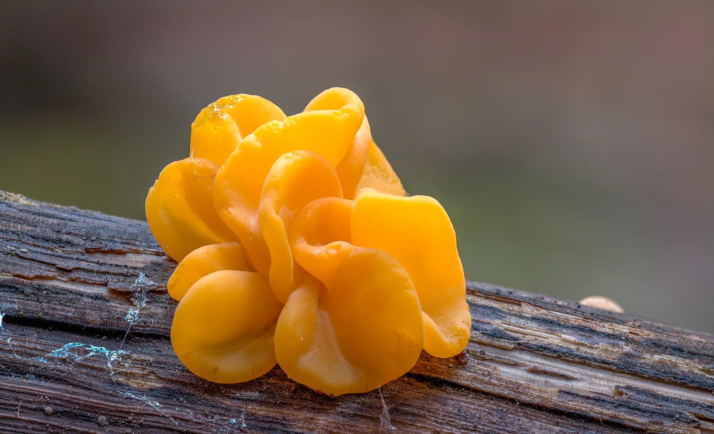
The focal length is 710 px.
0.99 cm: is the orange jelly fungus wider than that? True or false?

true

